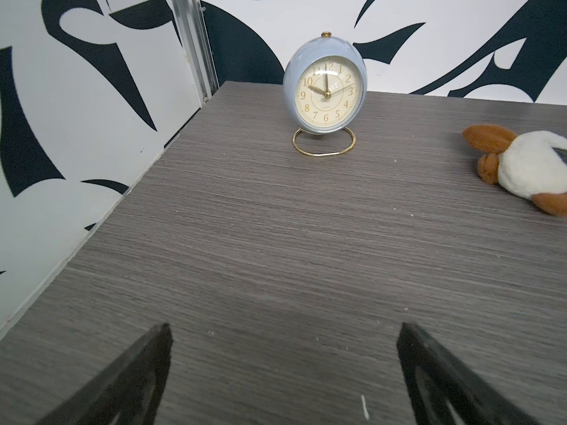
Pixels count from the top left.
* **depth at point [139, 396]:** 8.0 centimetres
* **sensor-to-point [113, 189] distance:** 31.5 centimetres
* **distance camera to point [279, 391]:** 14.4 centimetres
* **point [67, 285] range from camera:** 19.4 centimetres
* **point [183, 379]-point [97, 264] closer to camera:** point [183, 379]
